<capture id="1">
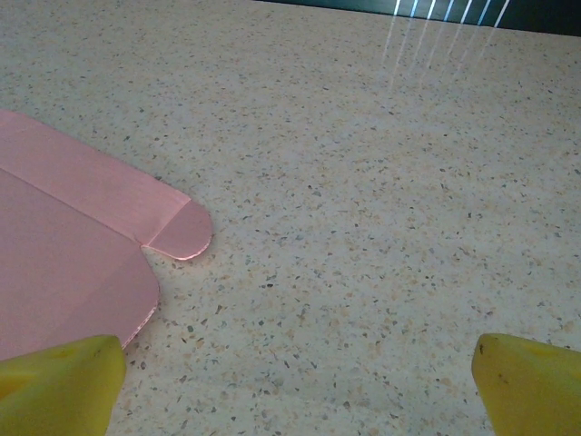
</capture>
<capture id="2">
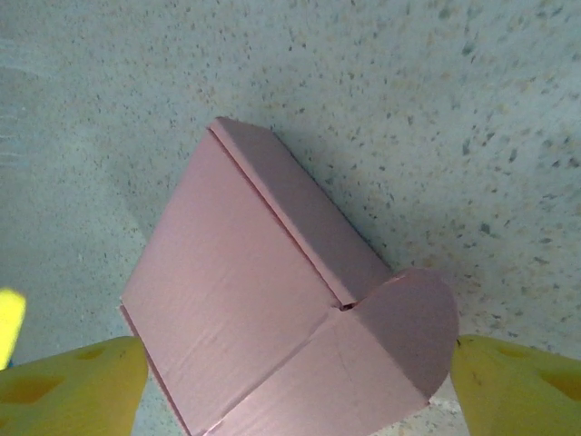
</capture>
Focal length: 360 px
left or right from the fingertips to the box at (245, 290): left
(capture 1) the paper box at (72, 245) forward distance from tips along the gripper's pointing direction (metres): 0.10
